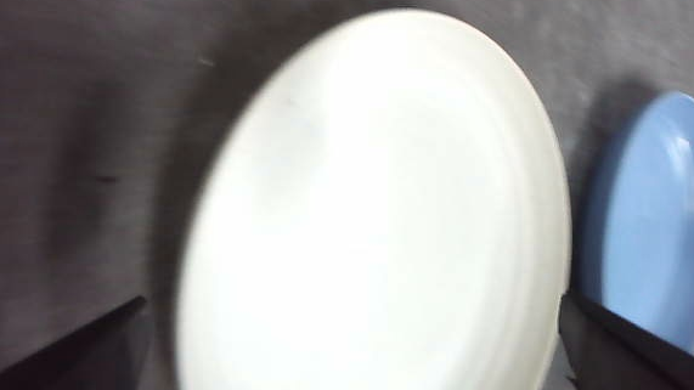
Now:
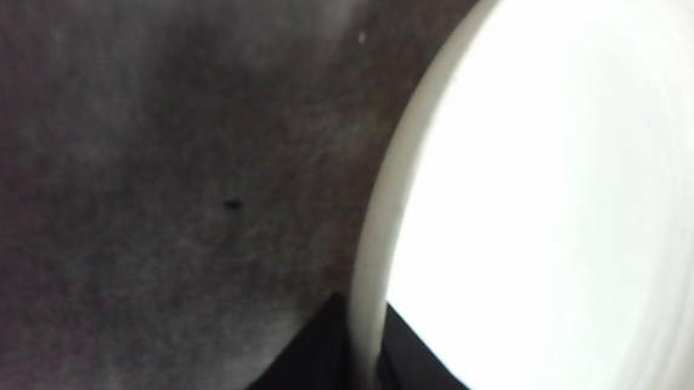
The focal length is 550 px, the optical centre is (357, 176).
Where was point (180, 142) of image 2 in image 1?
[59, 127]
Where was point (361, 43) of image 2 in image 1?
[208, 63]
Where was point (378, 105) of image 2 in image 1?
[226, 109]
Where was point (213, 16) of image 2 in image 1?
[85, 39]
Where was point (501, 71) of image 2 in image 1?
[323, 86]
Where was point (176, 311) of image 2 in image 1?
[56, 258]
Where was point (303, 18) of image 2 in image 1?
[158, 43]
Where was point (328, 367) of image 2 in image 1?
on the gripper
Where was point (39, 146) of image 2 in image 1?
out of view
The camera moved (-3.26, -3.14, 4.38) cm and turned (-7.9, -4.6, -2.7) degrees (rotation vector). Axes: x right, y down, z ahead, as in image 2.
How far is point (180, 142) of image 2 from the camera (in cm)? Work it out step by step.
In image 1: (59, 127)
Lens distortion: small
With the camera's turn undone = (59, 127) rotated by (7.9, 4.6, 2.7) degrees = (112, 40)
Shift in y = 40 - 142 = -102 px
Pixels from centre = 40 - 176 = -136 px
Depth = (focal length * move down - pixels from centre * move ahead) / shift = (550 * (-3.14) - (-136) * 4.38) / (-102) = (-1727 - (-595.68)) / (-102) = -1131.32 / (-102) = 11.1 cm
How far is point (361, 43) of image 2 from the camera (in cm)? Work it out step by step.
In image 1: (208, 63)
Lens distortion: small
With the camera's turn undone = (208, 63) rotated by (7.9, 4.6, 2.7) degrees = (257, -22)
Shift in x = 257 - 361 = -104 px
Pixels from centre = 257 - 357 = -100 px
Depth = (focal length * move right - pixels from centre * move ahead) / shift = (550 * (-3.26) - (-100) * 4.38) / (-104) = (-1793 - (-438)) / (-104) = -1355 / (-104) = 13.0 cm
